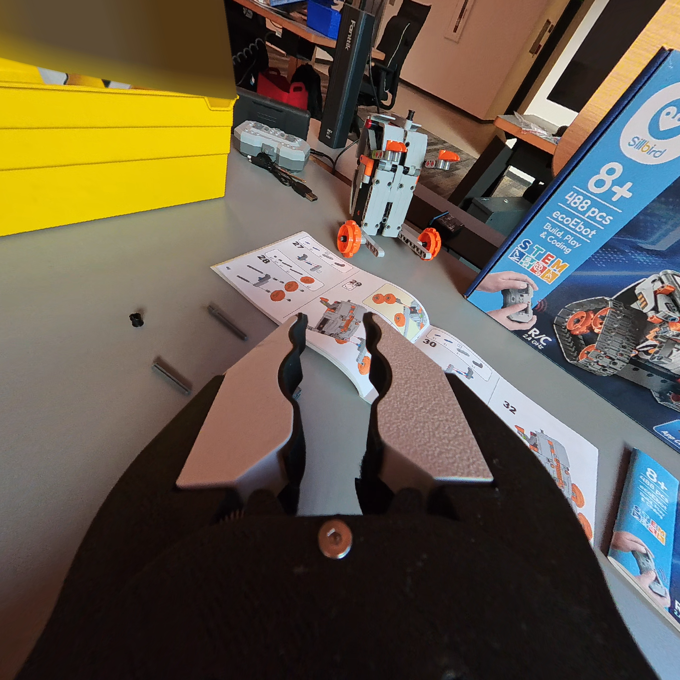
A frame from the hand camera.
Prompt: Let me know the depth of the spot at x=173, y=432. Roughly is fine. Tell me briefly.
Response: 7 cm.

Prompt: Measure how much further back the spot at x=310, y=93 is relative to the spot at x=605, y=13. Roughly is fine. Tell me briefly.
Response: Around 154 cm, I think.

Prompt: I'd like the distance from the camera to the spot at x=227, y=301. Roughly is fine. Tell me briefly.
Response: 25 cm.

Prompt: does the spot at x=168, y=114 sit closer to the lens than the spot at x=641, y=147 does
Response: no

